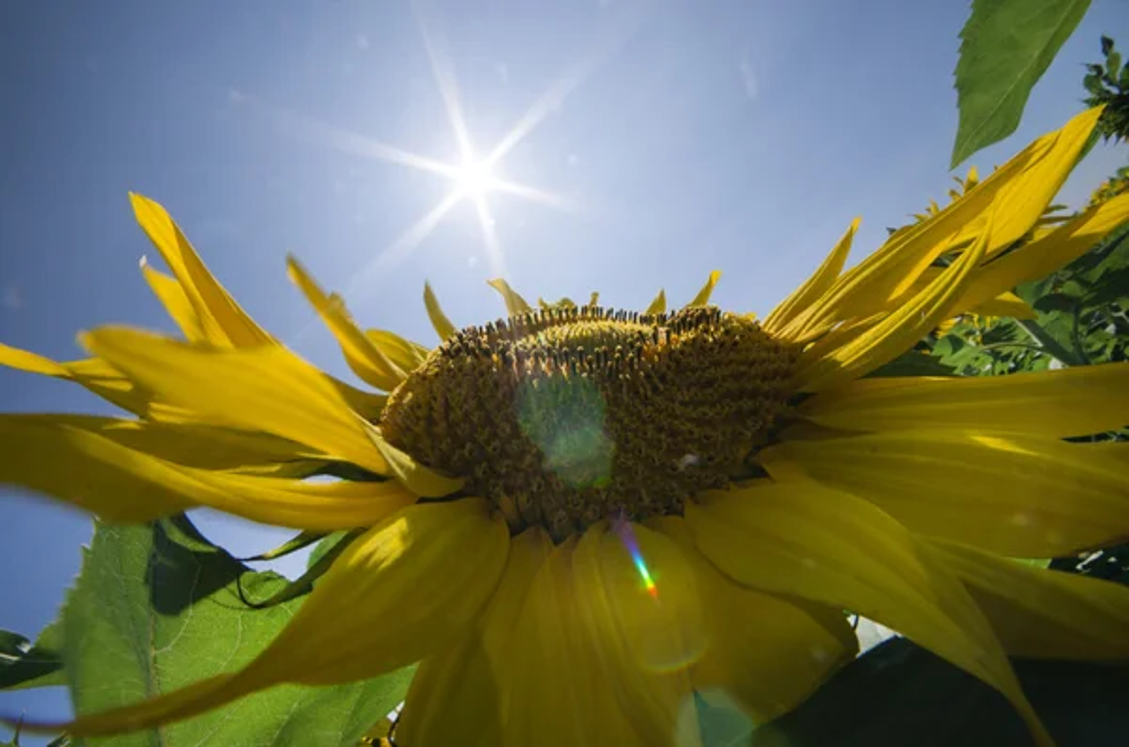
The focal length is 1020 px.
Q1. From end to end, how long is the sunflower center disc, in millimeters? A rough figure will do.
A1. 121mm

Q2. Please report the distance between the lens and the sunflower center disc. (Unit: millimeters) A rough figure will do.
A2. 300mm

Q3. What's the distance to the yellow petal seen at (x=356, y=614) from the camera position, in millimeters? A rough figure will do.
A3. 201mm

